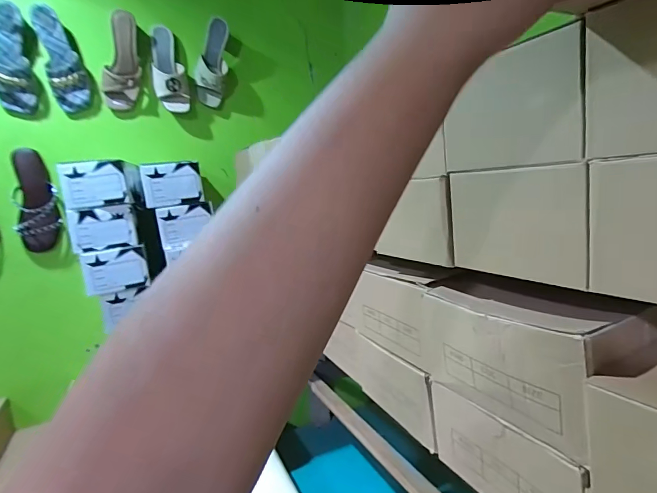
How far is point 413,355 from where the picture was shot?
1.699 ft

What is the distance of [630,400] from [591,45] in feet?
0.786

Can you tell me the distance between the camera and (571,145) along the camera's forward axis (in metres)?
0.298

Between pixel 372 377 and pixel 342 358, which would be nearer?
pixel 372 377

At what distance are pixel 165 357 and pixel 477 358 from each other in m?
0.339

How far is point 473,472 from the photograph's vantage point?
0.454 meters

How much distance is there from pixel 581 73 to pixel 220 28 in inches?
41.33

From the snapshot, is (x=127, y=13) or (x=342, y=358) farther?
(x=127, y=13)

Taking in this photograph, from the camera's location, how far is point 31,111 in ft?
3.306

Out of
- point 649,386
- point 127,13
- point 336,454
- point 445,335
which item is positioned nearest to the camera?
point 649,386

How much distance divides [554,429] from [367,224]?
29.8cm

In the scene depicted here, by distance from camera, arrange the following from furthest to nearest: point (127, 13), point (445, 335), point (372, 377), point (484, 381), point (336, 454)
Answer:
point (336, 454) > point (127, 13) > point (372, 377) > point (445, 335) > point (484, 381)

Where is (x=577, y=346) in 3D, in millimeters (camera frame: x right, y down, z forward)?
(186, 75, 303)

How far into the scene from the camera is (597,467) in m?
0.303

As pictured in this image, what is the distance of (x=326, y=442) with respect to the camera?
4.445 ft

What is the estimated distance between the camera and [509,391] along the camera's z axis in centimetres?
36.9

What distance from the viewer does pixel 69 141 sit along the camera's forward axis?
40.76 inches

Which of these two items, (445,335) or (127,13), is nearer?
(445,335)

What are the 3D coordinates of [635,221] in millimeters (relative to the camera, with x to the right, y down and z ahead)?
(204, -16, 269)

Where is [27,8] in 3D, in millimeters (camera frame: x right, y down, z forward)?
(-682, -539, 918)

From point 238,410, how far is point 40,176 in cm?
112.1

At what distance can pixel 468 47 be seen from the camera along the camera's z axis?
16.9 centimetres

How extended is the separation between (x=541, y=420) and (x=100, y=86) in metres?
1.178
